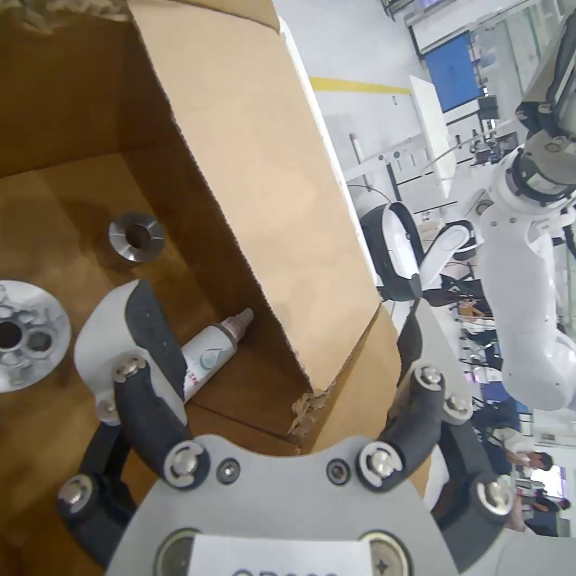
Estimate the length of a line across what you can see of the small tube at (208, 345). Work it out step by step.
Real size: about 3.8 cm
Endpoints: (197, 335), (226, 363)
Size in pixels = sqrt((226 - 197)^2 + (363 - 335)^2) = 40 px
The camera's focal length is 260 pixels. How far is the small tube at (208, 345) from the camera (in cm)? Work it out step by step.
Depth = focal length * real size / size in pixels = 260 * 3.8 / 40 = 24.7 cm
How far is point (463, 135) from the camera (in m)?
2.264
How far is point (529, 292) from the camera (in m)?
0.320
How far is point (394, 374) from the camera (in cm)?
23.2
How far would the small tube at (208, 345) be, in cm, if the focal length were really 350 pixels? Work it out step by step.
Depth = focal length * real size / size in pixels = 350 * 3.8 / 40 = 33.2 cm
